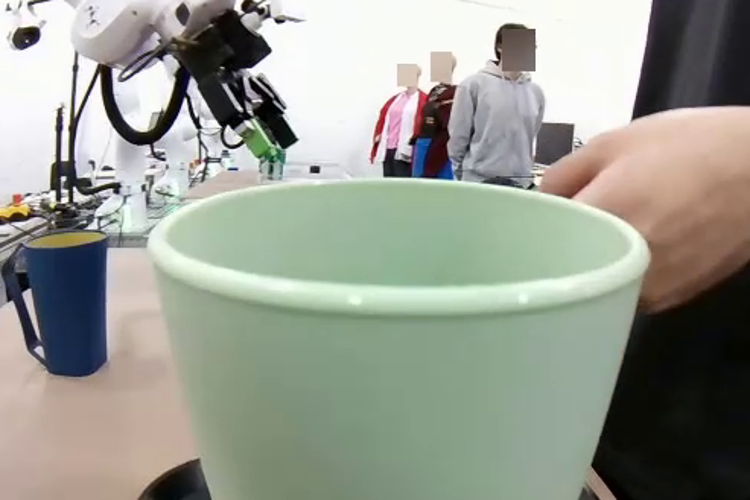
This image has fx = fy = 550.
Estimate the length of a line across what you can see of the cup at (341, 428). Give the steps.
True size ~ 6.2 cm
Opposite edges: (193, 428), (600, 428)
Apparent size = 600 - 193 = 407 px
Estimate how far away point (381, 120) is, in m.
4.190
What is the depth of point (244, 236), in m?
0.110
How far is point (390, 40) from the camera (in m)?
4.149
